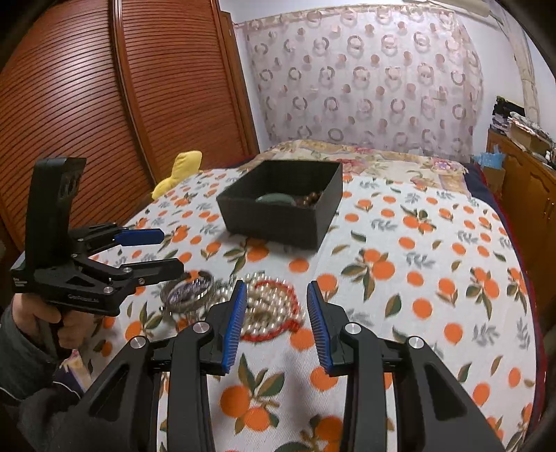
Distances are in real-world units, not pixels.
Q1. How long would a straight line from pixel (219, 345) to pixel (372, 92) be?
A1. 215.8 centimetres

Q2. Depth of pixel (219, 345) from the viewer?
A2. 7.2 centimetres

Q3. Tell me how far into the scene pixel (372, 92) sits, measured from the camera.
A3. 150.1 centimetres

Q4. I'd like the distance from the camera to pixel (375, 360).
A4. 5.9 centimetres

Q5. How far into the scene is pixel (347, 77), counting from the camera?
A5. 151.4 centimetres

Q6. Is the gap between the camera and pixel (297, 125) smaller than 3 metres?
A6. yes

